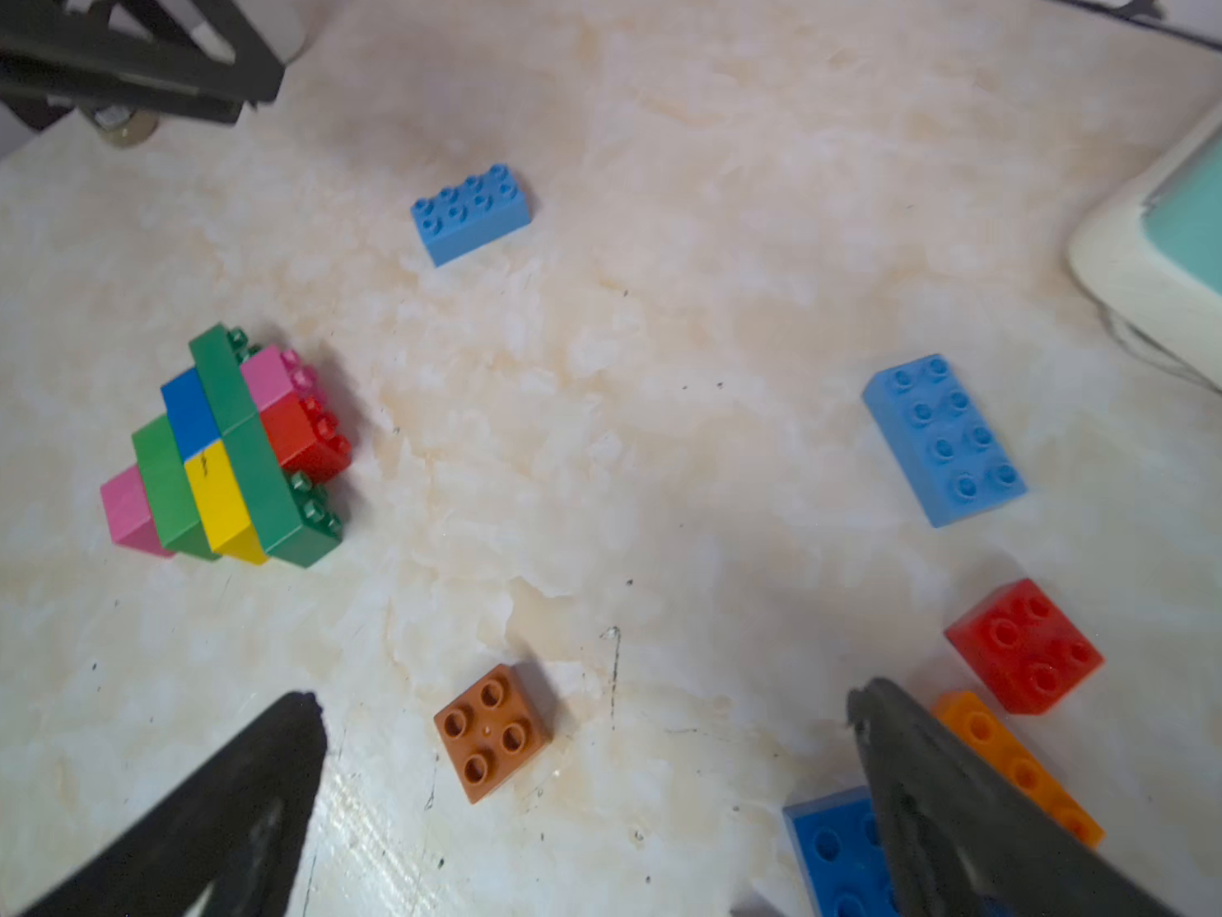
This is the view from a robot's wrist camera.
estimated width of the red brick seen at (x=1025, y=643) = 3.6cm.
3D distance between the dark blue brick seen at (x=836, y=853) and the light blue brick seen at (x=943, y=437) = 15.0cm.
